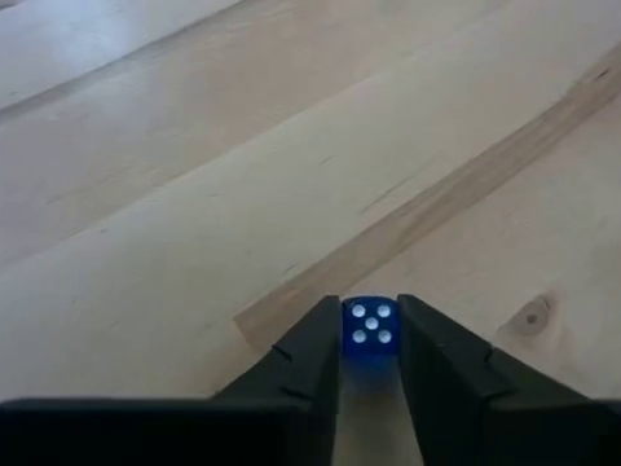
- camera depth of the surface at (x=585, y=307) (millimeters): 117
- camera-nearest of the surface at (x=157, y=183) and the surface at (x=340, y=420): surface at (x=340, y=420)
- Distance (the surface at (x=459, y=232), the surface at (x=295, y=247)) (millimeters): 49
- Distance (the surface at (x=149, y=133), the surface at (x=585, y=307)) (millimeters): 140
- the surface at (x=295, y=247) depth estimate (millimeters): 119
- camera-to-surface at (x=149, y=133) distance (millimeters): 130
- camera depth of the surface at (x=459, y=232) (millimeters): 124
